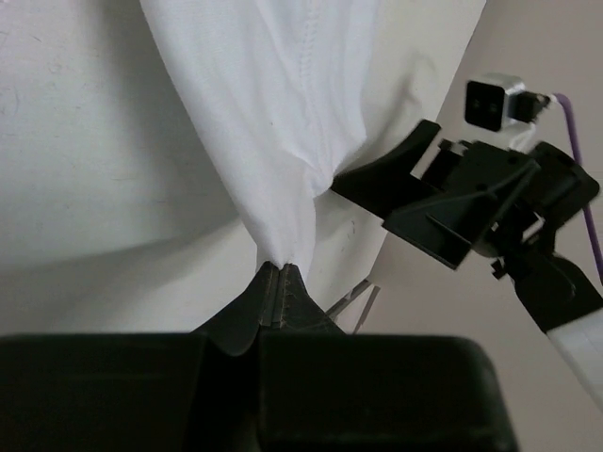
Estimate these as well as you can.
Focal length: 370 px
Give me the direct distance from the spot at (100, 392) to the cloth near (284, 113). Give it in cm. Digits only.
16.0

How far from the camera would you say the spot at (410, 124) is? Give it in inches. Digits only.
17.5

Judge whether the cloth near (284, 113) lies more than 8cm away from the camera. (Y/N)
Y

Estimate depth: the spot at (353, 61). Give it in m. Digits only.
0.225

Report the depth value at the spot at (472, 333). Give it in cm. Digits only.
67.5

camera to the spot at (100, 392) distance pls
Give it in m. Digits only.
0.031

